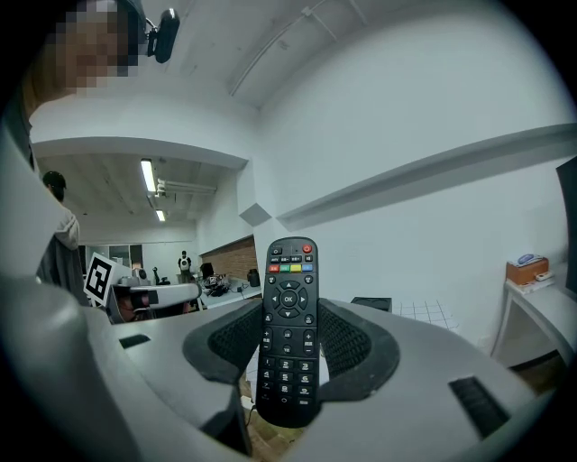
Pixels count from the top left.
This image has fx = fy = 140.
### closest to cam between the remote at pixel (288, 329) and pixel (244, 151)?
the remote at pixel (288, 329)

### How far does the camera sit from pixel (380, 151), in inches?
about 24.3 inches

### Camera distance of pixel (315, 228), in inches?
about 45.3 inches

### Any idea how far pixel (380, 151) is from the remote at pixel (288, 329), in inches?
about 35.3 inches

